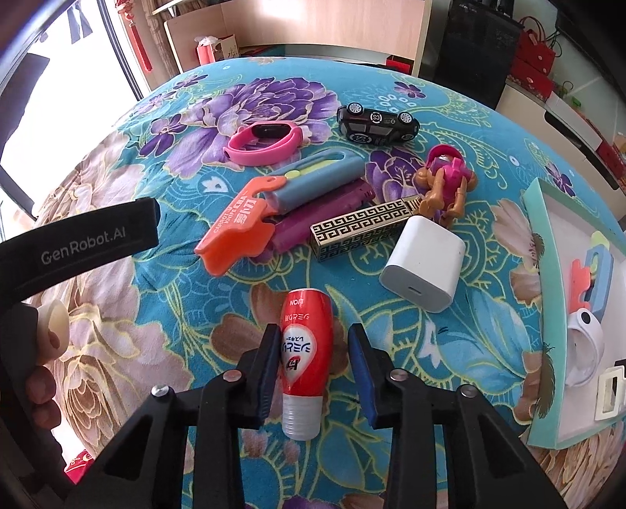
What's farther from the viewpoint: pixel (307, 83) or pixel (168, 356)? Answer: pixel (307, 83)
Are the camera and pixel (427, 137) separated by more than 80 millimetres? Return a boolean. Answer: True
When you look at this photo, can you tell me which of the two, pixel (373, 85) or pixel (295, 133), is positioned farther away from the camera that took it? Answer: pixel (373, 85)
